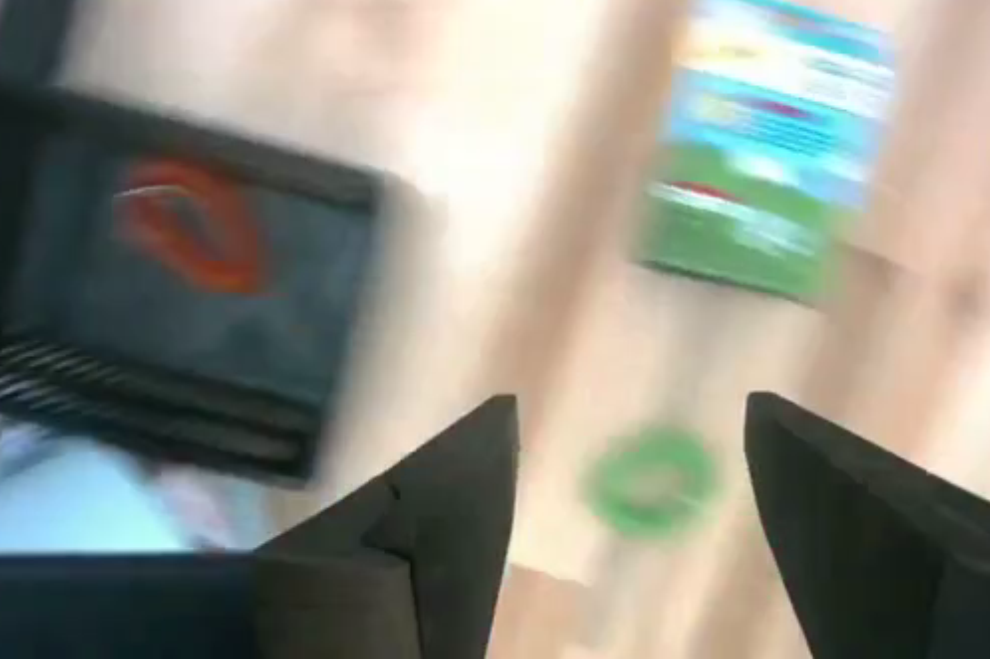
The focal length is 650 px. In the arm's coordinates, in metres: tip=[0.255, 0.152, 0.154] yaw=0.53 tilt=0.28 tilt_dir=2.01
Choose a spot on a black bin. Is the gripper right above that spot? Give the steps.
Black bin: pixel (178, 323)
Where the gripper would land: (594, 325)
Offset right in the picture ~ -0.167 m
Offset up in the picture ~ 0.003 m
Picture right, in the arm's axes = (cos(yaw), sin(yaw)) = (cos(0.53), sin(0.53)) = (0.863, 0.506)
Picture up, in the arm's axes = (-sin(yaw), cos(yaw)) = (-0.506, 0.863)
Move = offset right * picture right + offset up * picture up = -0.167 * (0.863, 0.506) + 0.003 * (-0.506, 0.863) = (-0.146, -0.082) m
Goal = tip + move = (0.255, 0.152) + (-0.146, -0.082) = (0.109, 0.070) m
Distance to move = sqrt((-0.146)**2 + (-0.082)**2) = 0.167 m
Lined up (within 0.02 m)? 0.167 >= 0.02, so no
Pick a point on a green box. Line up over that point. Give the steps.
Green box: pixel (765, 144)
Where the gripper would land: (594, 325)
Offset right in the picture ~ 0.064 m
Offset up in the picture ~ 0.071 m
Picture right, in the arm's axes = (cos(yaw), sin(yaw)) = (cos(0.53), sin(0.53)) = (0.863, 0.506)
Picture up, in the arm's axes = (-sin(yaw), cos(yaw)) = (-0.506, 0.863)
Move = offset right * picture right + offset up * picture up = 0.064 * (0.863, 0.506) + 0.071 * (-0.506, 0.863) = (0.019, 0.094) m
Goal = tip + move = (0.255, 0.152) + (0.019, 0.094) = (0.274, 0.246) m
Distance to move = sqrt(0.019**2 + 0.094**2) = 0.096 m
Lined up already (within 0.02 m)? 0.096 >= 0.02, so no
